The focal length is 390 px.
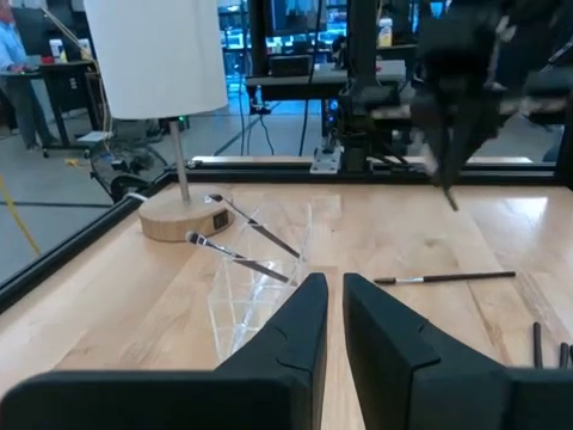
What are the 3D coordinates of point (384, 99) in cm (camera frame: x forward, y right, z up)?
(38.7, 9.9, 11.5)

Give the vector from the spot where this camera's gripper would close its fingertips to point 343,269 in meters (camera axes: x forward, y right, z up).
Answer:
(0.343, 0.055, -0.044)

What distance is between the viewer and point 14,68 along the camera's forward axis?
3.67 metres

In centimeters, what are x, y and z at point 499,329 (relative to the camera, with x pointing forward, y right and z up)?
(34.6, 19.5, -10.4)

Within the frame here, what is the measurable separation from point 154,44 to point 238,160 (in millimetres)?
406

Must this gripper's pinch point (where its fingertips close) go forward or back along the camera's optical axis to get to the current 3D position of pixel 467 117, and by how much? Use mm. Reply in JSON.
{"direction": "forward", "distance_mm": 214}

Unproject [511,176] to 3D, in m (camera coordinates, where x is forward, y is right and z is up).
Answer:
(0.662, 0.392, 0.067)

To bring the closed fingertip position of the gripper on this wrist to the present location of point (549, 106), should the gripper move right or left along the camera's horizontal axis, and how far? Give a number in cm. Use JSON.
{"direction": "right", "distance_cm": 20.7}

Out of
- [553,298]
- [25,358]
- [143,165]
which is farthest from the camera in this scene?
[143,165]

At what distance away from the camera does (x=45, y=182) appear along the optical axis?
356.0cm

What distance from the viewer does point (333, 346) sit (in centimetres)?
33.9

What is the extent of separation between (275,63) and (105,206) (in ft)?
7.49

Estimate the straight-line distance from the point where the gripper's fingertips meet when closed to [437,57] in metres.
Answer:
0.29

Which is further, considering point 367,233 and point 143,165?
point 143,165

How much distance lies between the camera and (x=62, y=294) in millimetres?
438

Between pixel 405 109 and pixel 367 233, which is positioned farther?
pixel 367 233

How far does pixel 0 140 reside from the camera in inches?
208.80

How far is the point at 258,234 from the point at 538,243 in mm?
366

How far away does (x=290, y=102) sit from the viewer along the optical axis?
1156mm

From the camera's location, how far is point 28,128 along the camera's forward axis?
413.2 centimetres

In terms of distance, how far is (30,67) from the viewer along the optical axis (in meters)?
3.72

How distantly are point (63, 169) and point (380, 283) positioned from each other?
427.0cm

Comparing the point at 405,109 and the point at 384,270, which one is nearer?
the point at 405,109

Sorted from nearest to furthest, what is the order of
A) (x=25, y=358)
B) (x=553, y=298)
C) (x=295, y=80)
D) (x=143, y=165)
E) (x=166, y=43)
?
(x=25, y=358) → (x=553, y=298) → (x=166, y=43) → (x=295, y=80) → (x=143, y=165)

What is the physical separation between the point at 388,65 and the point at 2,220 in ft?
9.56

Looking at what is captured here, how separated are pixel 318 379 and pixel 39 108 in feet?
16.10

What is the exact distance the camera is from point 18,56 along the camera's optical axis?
3.67 meters
